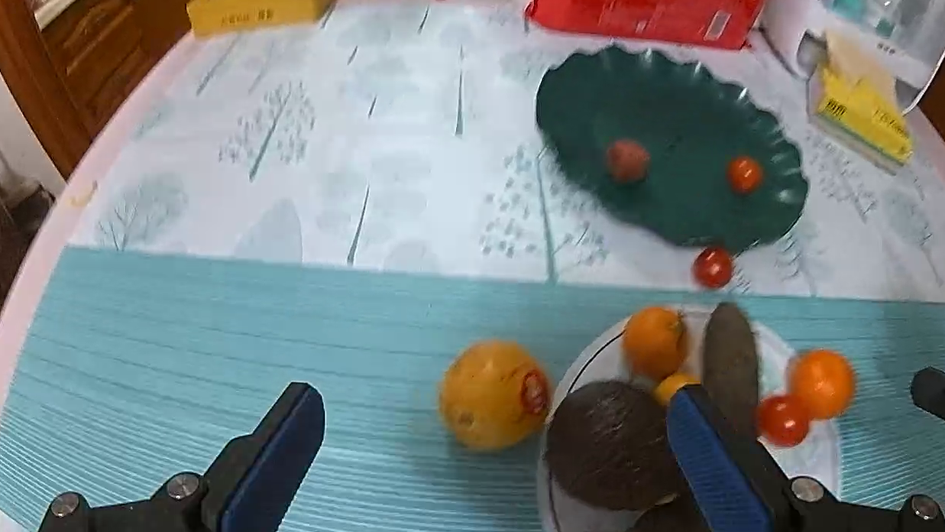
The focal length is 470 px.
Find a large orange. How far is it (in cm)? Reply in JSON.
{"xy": [493, 394], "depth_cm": 19.6}
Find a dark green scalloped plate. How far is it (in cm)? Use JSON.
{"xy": [690, 111], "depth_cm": 39.5}
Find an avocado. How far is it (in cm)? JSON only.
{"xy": [606, 443], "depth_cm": 18.1}
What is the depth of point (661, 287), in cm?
29.3
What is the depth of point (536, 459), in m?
0.228
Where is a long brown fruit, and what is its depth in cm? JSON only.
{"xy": [728, 355], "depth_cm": 20.5}
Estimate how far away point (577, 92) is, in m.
0.384
